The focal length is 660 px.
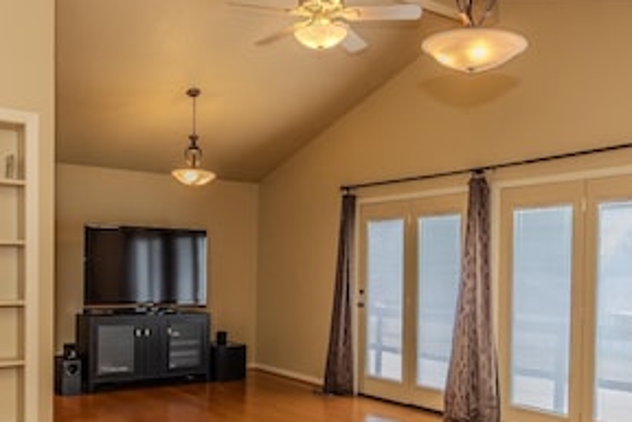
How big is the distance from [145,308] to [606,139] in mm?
5213

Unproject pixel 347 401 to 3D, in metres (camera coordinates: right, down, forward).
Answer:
(0.32, 2.00, 6.80)

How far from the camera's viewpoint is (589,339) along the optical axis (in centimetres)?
512

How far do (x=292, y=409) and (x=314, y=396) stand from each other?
28.9 inches

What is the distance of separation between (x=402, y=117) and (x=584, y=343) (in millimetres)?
2901

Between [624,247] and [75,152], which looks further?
[75,152]

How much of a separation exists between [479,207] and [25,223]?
3.79 m

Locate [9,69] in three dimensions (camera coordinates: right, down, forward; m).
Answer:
(-1.60, -0.73, 3.47)

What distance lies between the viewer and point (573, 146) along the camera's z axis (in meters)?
5.40

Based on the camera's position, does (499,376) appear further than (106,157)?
No

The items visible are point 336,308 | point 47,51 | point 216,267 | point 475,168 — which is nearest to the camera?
point 47,51

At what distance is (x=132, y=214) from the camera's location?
8.14m

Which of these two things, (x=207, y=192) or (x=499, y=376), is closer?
(x=499, y=376)

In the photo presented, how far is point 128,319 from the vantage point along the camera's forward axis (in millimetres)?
7290

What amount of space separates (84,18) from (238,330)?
474cm

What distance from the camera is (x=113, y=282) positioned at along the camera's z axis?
7529 millimetres

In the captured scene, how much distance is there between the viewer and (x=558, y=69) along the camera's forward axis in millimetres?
5573

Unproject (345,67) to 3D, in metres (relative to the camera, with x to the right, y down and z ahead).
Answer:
(0.27, -1.38, 6.77)

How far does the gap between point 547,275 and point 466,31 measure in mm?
3082

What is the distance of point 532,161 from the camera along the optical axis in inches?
222

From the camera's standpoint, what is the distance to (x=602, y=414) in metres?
4.99

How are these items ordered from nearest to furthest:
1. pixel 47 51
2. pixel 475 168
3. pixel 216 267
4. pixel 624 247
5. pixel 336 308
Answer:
pixel 47 51, pixel 624 247, pixel 475 168, pixel 336 308, pixel 216 267

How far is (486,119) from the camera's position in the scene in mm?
6097
